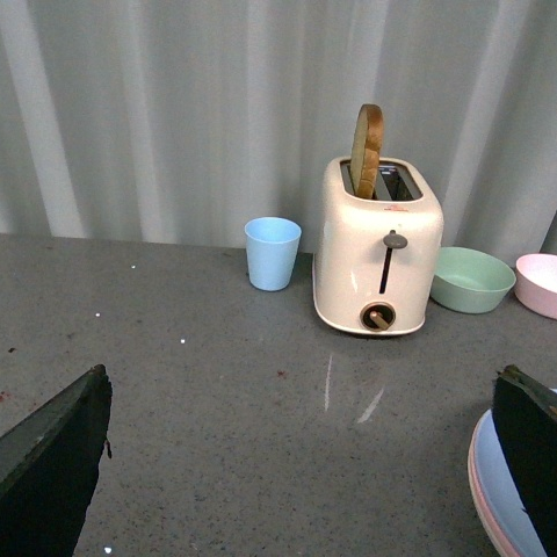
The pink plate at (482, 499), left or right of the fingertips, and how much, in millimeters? 160 to the right
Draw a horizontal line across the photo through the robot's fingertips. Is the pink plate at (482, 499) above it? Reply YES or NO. NO
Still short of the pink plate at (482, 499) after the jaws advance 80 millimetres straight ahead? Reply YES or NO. YES
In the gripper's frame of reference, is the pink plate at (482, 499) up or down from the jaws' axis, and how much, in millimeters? 243 down
